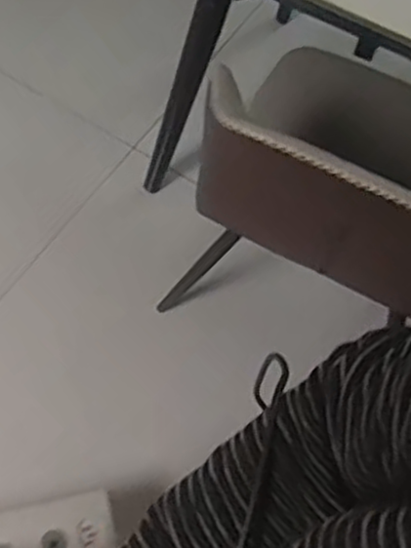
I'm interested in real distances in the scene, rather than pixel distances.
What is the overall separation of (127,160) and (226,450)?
1.28 metres

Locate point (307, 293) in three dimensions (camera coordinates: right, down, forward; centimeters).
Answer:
(19.9, 3.3, 147.2)

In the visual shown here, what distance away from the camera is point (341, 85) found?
1.31 meters

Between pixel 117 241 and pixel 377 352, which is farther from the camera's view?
pixel 117 241

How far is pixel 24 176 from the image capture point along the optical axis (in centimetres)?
160.0

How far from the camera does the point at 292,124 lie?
137.7cm

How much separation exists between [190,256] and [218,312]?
135 millimetres

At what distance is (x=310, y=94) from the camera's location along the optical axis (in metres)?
1.32

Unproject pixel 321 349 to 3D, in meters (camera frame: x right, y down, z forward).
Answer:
(0.231, 0.144, 1.510)

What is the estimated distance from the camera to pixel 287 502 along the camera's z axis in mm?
425

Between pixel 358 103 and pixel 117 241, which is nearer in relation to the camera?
pixel 358 103

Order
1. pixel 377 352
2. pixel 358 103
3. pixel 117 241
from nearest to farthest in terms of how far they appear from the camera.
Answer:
1. pixel 377 352
2. pixel 358 103
3. pixel 117 241

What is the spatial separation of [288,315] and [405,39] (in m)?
0.72

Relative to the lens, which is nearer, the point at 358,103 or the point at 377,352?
the point at 377,352

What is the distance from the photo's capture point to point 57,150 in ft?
5.29

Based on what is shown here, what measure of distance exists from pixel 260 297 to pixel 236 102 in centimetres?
73.6

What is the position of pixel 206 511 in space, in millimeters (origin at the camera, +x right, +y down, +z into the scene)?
(0, 132, 445)

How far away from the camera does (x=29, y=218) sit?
161.9cm

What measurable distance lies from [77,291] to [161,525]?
122.2 cm

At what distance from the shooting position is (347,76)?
1.30 m

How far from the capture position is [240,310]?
61.27 inches

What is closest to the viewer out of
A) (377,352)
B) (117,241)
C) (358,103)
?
(377,352)

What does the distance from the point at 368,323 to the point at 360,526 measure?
1.18 m
